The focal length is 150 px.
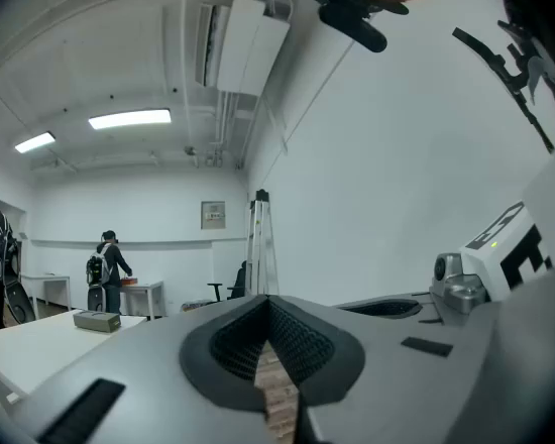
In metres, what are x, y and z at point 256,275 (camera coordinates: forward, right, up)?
(1.594, -0.220, -0.588)

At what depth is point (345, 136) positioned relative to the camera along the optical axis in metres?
0.744

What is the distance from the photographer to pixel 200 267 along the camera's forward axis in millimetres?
2479

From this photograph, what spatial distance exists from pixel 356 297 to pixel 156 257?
2969 mm

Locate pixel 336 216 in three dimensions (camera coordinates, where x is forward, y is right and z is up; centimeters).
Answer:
(86.8, 34.4, 3.2)

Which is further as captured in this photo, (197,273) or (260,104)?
(197,273)

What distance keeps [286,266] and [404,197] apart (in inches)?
47.84

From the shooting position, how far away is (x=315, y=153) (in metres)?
1.005

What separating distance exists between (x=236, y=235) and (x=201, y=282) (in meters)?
1.071

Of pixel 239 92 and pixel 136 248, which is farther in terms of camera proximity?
pixel 136 248

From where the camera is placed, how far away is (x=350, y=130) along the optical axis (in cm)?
70.4

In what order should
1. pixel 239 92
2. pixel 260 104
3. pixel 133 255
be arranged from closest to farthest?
pixel 239 92, pixel 260 104, pixel 133 255

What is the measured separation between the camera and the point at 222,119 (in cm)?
188.3

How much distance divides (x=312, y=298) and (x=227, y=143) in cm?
259.3

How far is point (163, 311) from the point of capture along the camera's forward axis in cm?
206.3

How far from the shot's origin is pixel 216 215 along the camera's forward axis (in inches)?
107.29

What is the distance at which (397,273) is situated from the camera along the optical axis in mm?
532
